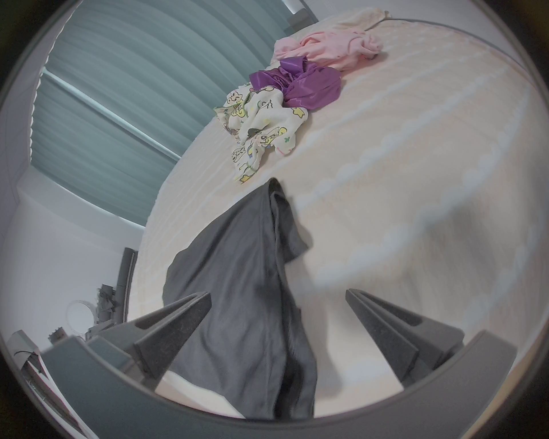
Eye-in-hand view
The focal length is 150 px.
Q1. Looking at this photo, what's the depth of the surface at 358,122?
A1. The depth is 142 mm.

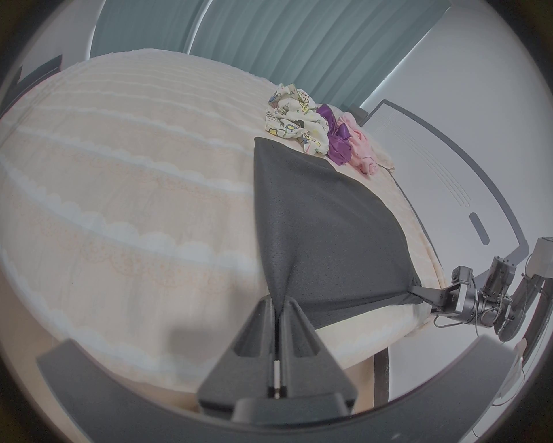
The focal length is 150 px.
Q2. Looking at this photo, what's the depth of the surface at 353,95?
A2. The depth is 1175 mm.

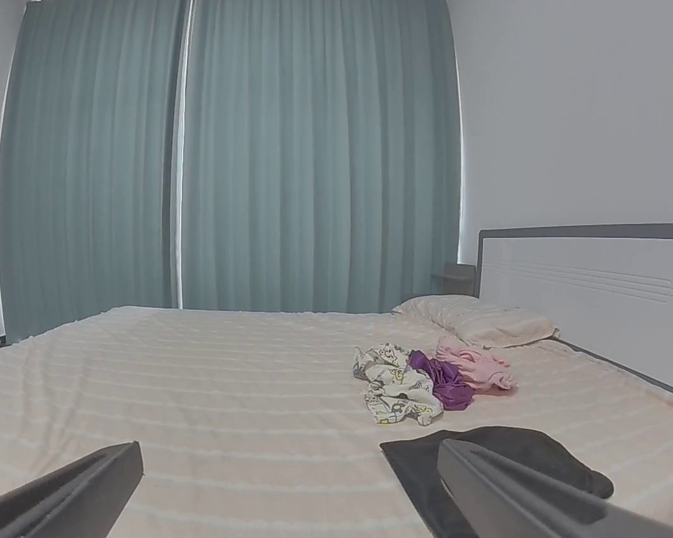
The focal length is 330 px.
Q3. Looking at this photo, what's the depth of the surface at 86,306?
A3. The depth is 1795 mm.

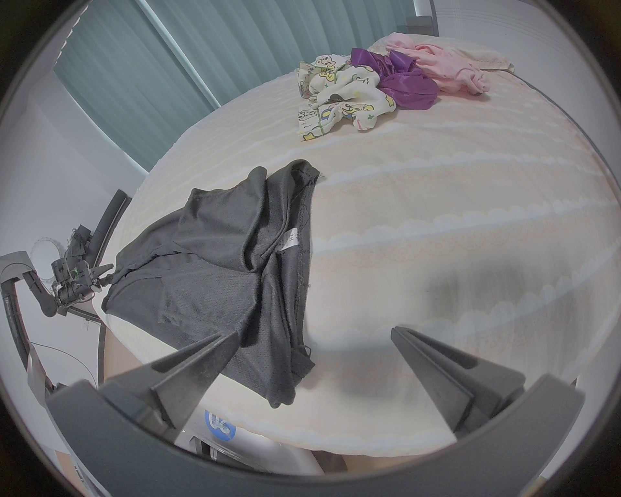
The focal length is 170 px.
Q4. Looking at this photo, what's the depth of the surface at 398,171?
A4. The depth is 149 mm.

